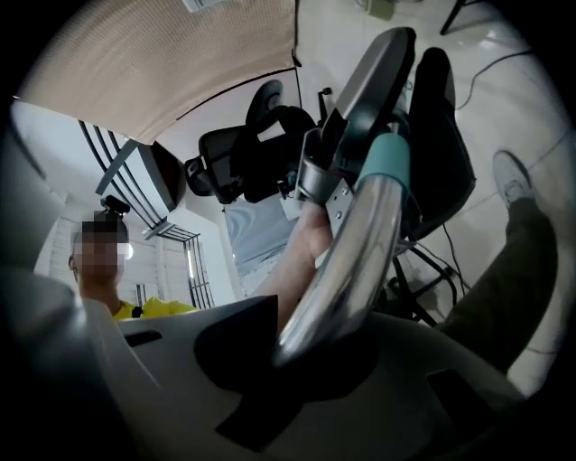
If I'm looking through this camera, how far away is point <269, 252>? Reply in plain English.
The depth of point <269, 252> is 6 ft.
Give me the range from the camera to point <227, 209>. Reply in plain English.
The depth of point <227, 209> is 7 ft.
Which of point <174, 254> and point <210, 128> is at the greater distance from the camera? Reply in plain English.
In this photo, of point <174, 254> and point <210, 128>, the more distant one is point <174, 254>.
